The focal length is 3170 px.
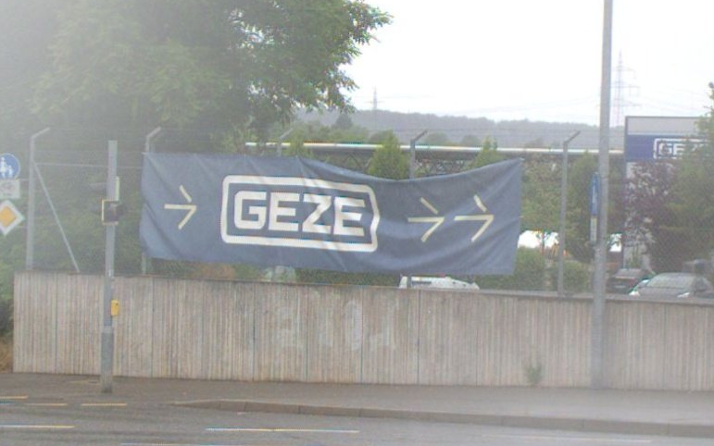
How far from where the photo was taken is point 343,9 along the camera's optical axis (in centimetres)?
4922

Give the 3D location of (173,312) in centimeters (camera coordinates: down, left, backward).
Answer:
(126, 261, -4518)

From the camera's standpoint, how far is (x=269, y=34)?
5364 centimetres

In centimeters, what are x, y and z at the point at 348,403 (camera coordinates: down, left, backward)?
(206, 9, -3621)

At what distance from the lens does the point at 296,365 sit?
143ft

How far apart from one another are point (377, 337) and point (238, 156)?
367 cm

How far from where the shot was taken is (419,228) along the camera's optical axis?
42185 millimetres

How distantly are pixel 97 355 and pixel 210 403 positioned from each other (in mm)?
8353

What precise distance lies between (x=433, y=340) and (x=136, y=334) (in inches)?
155

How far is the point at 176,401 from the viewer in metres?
38.5

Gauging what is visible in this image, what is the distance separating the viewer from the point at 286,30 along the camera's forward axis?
163 ft

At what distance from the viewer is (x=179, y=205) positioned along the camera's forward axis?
45117mm

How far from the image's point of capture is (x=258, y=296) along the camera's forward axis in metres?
43.9

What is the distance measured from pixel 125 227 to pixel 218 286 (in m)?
4.54

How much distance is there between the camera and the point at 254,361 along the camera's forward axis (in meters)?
44.1

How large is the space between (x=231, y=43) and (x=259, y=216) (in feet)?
18.3

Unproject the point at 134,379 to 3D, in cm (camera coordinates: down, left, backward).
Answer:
(204, 290, -4137)
